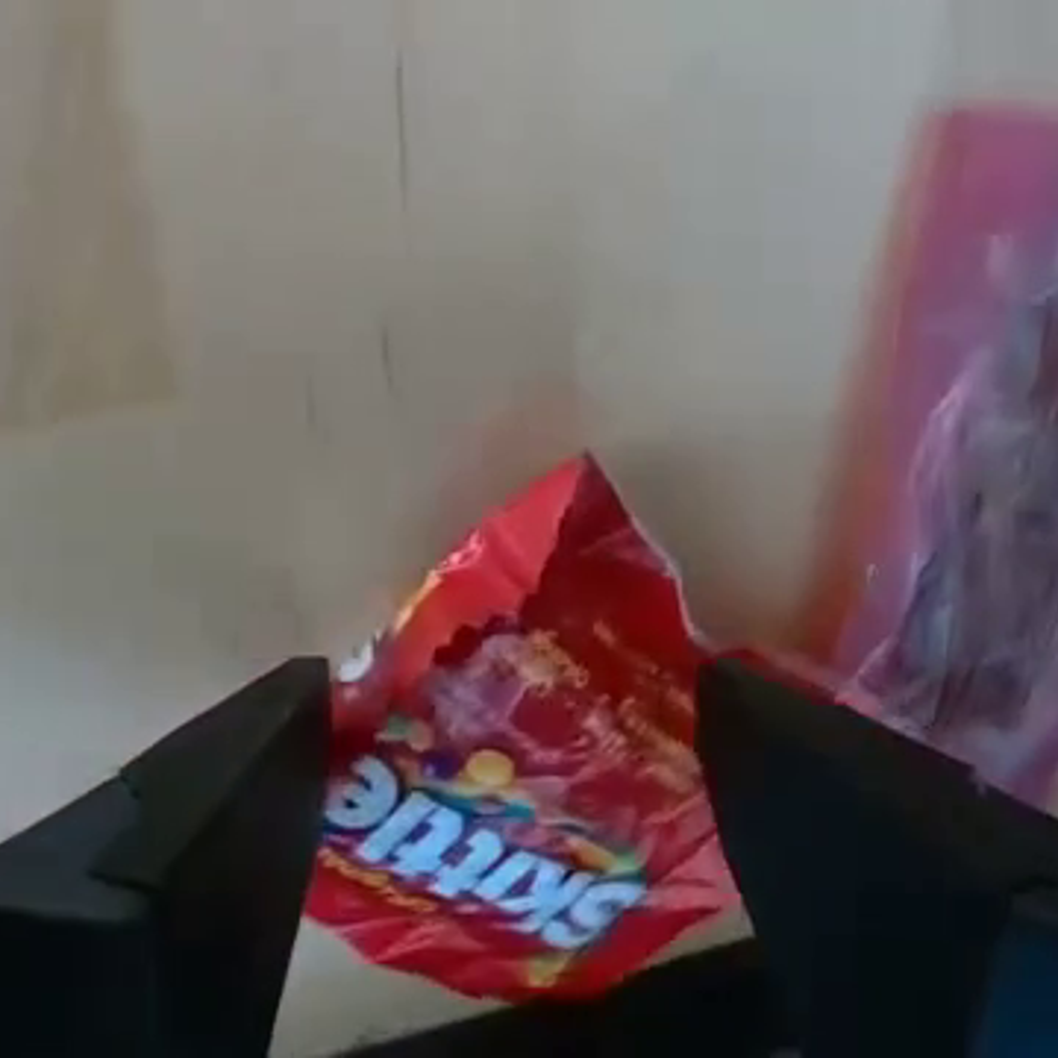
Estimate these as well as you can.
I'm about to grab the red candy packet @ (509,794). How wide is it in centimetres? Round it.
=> 5 cm.
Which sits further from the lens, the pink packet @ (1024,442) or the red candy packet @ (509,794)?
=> The pink packet.
